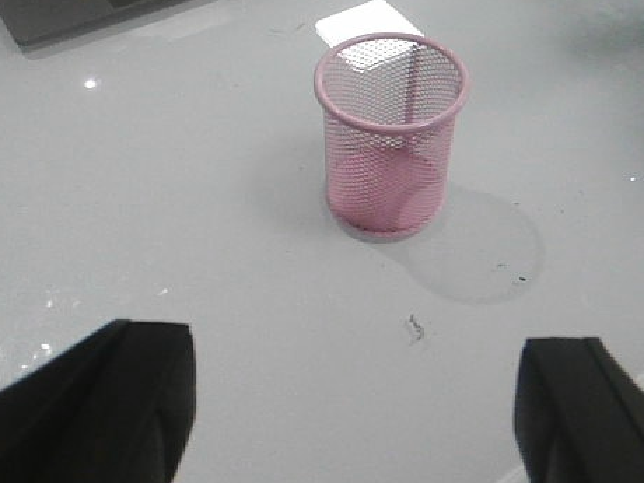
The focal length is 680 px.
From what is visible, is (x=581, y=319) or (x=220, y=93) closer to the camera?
(x=581, y=319)

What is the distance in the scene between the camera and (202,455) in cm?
36.1

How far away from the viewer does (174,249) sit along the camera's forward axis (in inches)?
17.46

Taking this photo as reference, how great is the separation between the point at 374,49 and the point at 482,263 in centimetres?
14.9

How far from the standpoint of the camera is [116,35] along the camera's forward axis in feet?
1.93

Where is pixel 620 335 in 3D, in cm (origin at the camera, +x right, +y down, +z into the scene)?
(17.3, 5.4, 39.1)

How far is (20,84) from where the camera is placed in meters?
0.55

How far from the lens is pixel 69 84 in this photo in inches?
21.64

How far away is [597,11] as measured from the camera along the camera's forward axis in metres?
0.59

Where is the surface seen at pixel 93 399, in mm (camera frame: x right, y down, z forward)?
(-30, 21, 94)

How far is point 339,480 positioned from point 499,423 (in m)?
0.09

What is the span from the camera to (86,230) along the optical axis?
457mm

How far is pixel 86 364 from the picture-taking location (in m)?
0.10

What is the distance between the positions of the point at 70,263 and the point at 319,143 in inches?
7.32

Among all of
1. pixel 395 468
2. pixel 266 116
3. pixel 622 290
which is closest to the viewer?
pixel 395 468

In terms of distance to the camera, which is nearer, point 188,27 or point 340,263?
point 340,263

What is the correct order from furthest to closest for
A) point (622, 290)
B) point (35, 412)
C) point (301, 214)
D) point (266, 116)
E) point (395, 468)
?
point (266, 116) → point (301, 214) → point (622, 290) → point (395, 468) → point (35, 412)

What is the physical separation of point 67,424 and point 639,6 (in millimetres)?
637

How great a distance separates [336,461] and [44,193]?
27.2 centimetres

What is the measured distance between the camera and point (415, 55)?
0.41 m

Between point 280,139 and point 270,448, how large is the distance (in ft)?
0.76

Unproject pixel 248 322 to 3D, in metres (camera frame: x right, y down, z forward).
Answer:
(-0.043, 0.048, 0.408)

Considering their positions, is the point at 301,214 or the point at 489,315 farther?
the point at 301,214
